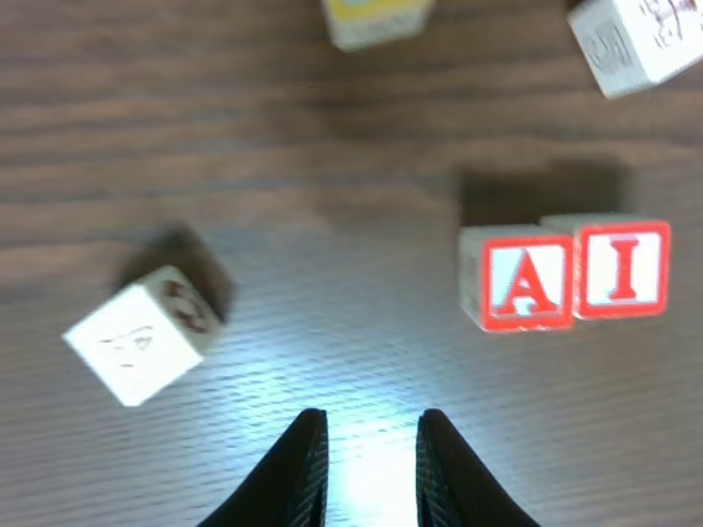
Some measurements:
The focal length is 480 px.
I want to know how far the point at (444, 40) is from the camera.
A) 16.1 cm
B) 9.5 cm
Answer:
A) 16.1 cm
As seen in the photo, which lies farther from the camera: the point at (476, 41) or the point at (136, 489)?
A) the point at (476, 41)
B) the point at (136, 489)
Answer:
B) the point at (136, 489)
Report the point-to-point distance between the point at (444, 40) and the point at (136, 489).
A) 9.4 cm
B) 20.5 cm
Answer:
B) 20.5 cm
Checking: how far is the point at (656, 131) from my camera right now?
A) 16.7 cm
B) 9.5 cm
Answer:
A) 16.7 cm
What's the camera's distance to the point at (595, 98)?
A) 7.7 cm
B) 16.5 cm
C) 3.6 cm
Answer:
B) 16.5 cm
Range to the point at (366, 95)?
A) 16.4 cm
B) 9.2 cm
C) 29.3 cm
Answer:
A) 16.4 cm
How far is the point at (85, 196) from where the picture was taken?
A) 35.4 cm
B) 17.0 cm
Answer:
B) 17.0 cm
